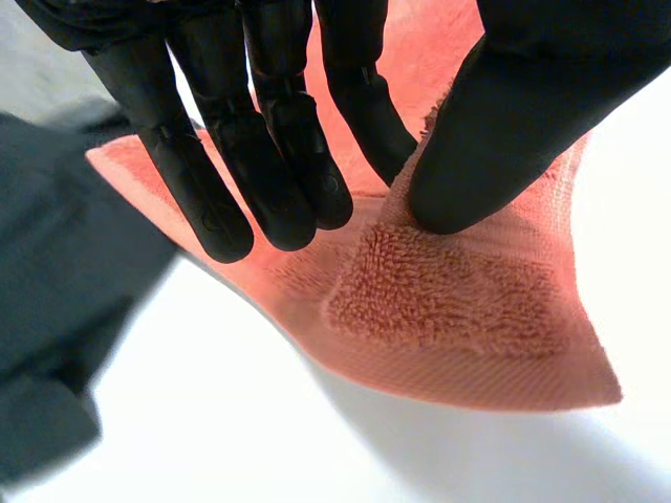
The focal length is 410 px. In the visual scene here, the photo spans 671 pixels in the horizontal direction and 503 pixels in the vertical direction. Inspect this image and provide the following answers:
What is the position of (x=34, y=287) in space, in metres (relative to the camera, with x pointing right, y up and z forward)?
(-0.196, -0.021, 0.265)

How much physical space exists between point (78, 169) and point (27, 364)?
0.145 m

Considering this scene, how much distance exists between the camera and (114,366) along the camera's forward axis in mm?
278

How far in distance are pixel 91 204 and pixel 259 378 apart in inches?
7.63

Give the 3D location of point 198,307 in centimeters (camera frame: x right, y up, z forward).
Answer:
(-9.1, -3.5, 27.2)

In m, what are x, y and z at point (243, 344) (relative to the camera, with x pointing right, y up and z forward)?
(-0.054, -0.052, 0.238)

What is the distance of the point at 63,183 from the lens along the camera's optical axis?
30.4 centimetres

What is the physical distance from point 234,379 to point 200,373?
2.8 cm

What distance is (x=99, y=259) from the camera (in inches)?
11.52

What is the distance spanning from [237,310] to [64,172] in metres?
0.183

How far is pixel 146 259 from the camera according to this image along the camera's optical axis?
0.313 meters

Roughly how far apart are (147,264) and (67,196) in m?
0.075

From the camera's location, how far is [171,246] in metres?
0.324

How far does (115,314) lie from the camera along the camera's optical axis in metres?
0.308

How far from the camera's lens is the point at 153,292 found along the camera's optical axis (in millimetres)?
302

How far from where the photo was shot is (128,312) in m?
0.297

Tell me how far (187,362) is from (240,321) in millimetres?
44

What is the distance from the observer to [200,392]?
0.236 meters
